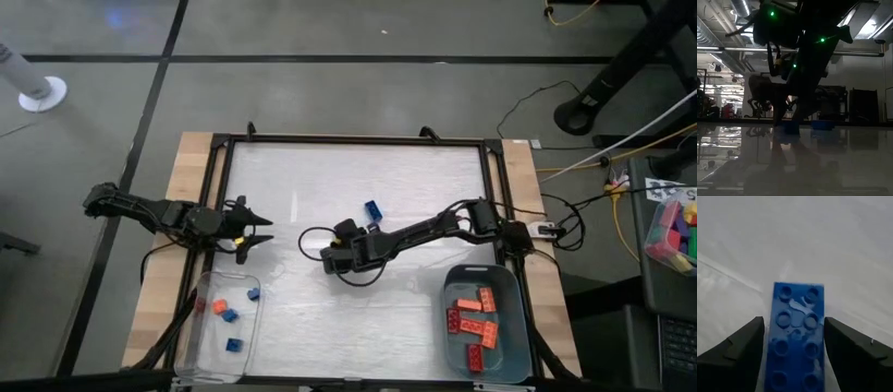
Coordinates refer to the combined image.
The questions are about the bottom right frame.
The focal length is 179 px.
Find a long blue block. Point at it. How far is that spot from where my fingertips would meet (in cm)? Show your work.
Where the fingertips would meet: pixel (797, 325), depth ≈ 10.9 cm
Long blue block: pixel (795, 335), depth ≈ 10.3 cm
Forward = object depth - fingertip depth = 10.3 - 10.9 = -0.6 cm
Right of the fingertips ≈ -0.2 cm
Down from the fingertips ≈ 0.5 cm
Total distance = √(forward² + right² + down²) = √((-0.6)² + (-0.2)² + 0.5²) = 0.8 cm
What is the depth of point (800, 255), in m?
0.146
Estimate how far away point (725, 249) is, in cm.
15.1
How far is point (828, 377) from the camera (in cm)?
11.3
